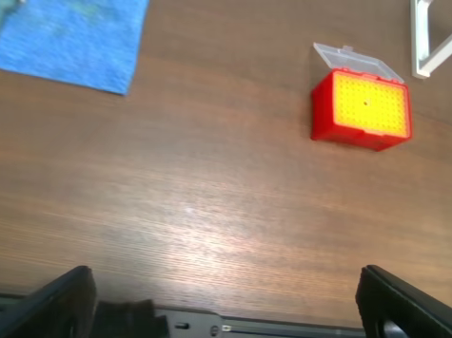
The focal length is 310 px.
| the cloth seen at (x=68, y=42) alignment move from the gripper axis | 21.8 centimetres left, then 4.7 centimetres up |
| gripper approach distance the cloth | 34.5 centimetres |
